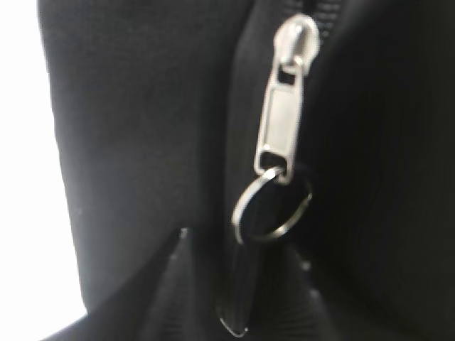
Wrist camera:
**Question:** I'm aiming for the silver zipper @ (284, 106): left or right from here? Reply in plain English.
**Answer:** To line up with the silver zipper @ (284, 106), the gripper must shift right.

